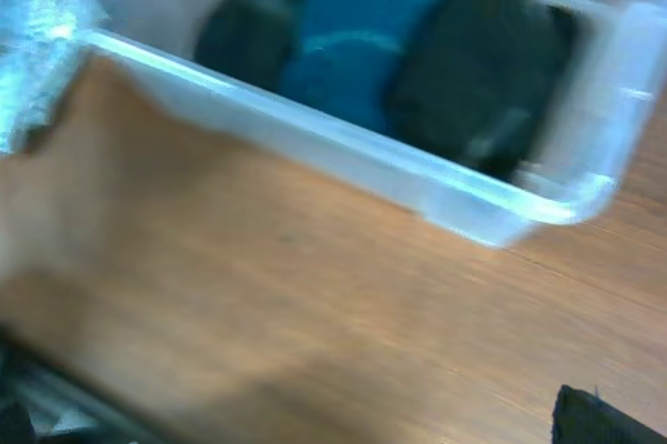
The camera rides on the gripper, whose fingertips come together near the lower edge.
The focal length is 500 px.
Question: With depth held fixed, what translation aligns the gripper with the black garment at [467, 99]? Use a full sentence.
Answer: Pointing the fingers straight at the black garment at [467, 99] calls for a shift of 13.1 cm right and 2.1 cm up.

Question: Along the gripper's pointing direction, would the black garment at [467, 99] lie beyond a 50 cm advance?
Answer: no

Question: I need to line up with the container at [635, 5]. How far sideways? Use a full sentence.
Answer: The horizontal offset in the image from the tool tip to the container is 24.3 cm right.

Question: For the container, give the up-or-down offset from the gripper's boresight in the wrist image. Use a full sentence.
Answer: Looking through the wrist camera, the vertical separation between the gripper's forward line and the container is 7.9 cm up.

